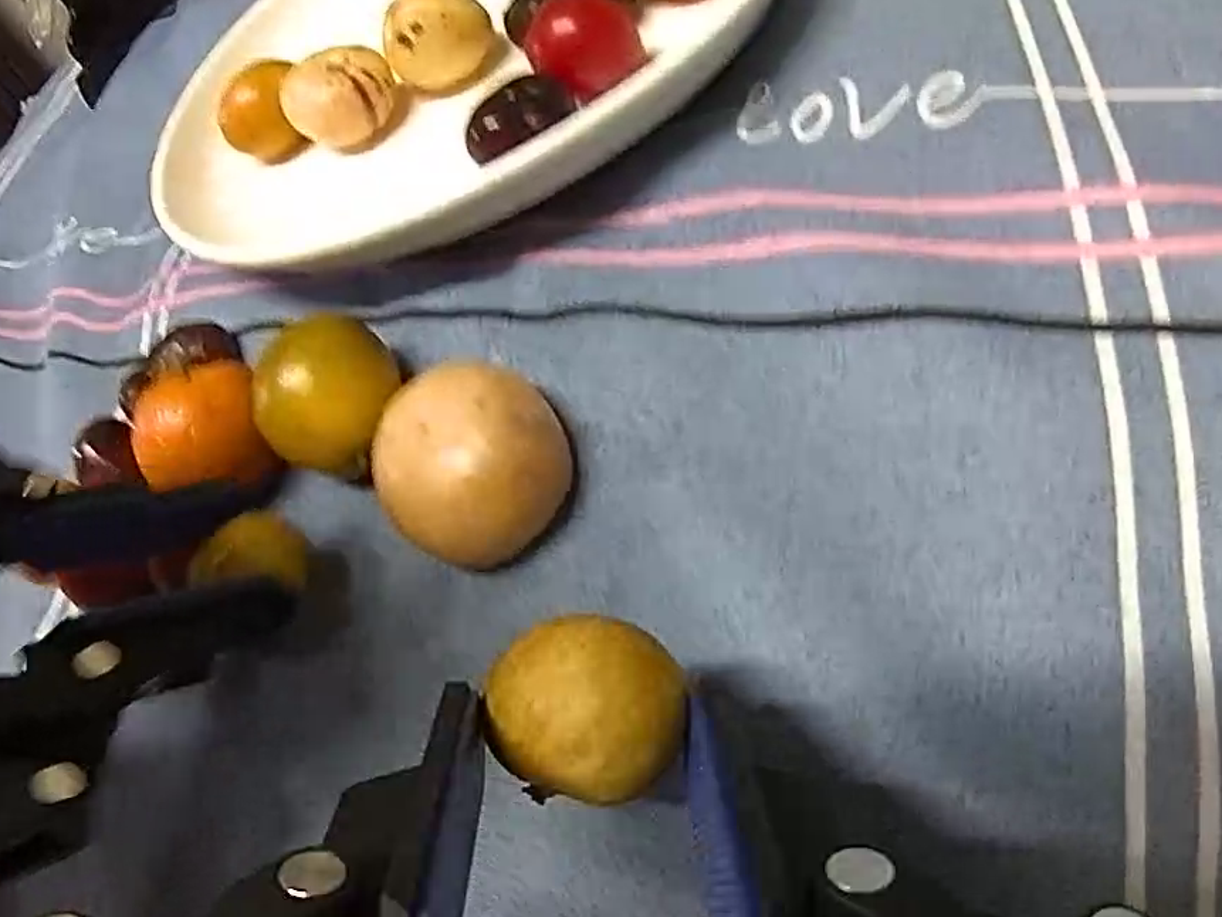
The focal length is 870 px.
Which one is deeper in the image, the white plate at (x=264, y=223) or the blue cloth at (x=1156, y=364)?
The white plate
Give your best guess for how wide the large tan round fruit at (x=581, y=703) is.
27 millimetres
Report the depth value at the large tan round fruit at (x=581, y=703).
107 millimetres
